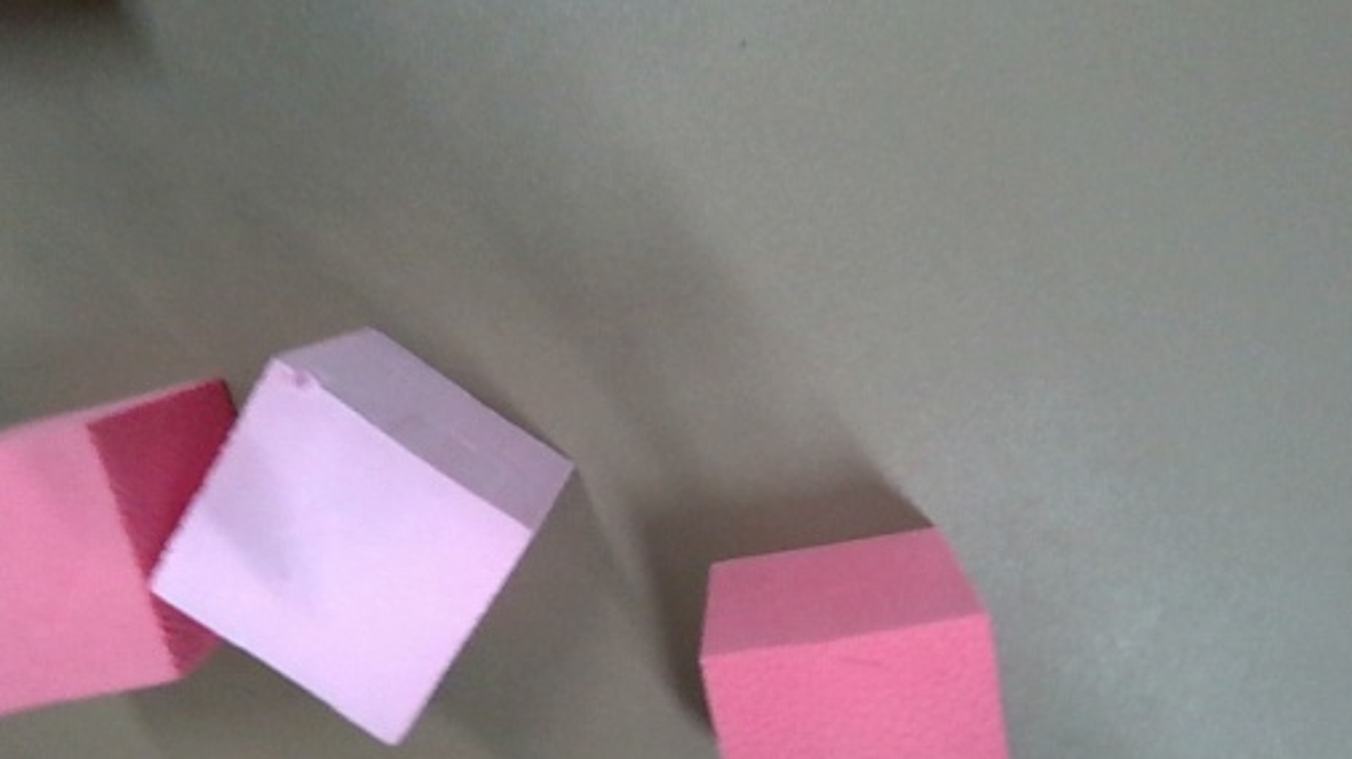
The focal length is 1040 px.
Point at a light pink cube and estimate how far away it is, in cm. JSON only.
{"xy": [356, 533], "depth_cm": 21.4}
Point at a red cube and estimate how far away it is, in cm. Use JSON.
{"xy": [12, 570], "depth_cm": 22.0}
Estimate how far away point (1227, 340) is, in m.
0.25
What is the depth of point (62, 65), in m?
0.25
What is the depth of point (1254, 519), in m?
0.26
